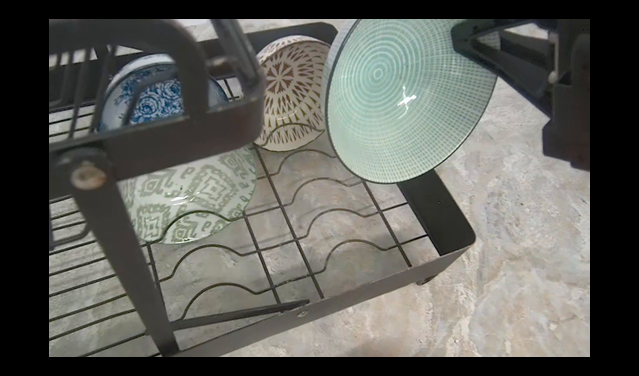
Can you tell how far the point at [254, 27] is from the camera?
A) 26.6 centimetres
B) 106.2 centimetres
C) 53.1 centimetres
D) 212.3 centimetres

C) 53.1 centimetres

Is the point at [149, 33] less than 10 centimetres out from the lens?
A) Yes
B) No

A) Yes

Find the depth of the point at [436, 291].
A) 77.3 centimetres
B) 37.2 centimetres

B) 37.2 centimetres

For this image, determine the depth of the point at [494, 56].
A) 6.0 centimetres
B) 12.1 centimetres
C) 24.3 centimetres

C) 24.3 centimetres

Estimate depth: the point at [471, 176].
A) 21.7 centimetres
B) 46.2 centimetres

B) 46.2 centimetres

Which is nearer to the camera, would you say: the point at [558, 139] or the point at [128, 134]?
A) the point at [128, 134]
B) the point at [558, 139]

A) the point at [128, 134]

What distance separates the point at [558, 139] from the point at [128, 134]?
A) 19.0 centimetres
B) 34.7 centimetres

A) 19.0 centimetres

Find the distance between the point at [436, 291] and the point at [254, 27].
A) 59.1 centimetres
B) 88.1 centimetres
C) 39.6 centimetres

C) 39.6 centimetres

